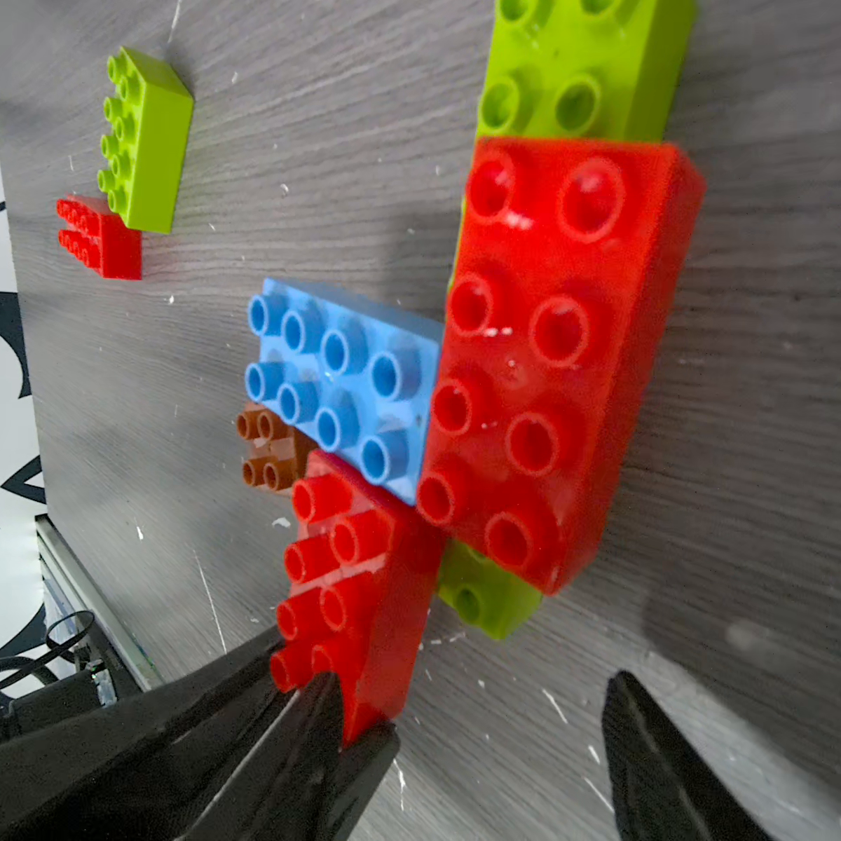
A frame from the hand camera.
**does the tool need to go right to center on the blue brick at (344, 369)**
No.

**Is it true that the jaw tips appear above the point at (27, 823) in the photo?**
Yes.

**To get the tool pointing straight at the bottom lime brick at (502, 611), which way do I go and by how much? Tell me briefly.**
Shift it 0.4 cm right and 0.6 cm up.

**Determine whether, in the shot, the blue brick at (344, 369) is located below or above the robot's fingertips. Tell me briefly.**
The blue brick at (344, 369) appears above the robot's fingertips in the shot.

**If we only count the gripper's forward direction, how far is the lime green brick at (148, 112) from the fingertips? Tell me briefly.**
Still 17.8 cm.

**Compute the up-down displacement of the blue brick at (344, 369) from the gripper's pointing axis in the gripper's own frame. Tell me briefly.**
Estimate: 5.4 cm up.

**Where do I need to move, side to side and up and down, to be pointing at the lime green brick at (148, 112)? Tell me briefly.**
Go 14.8 cm left and 11.0 cm up.

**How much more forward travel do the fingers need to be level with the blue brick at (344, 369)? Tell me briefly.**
2.9 cm from the fingertips.

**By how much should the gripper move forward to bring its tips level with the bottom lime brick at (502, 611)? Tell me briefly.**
Around 1.5 cm forward.

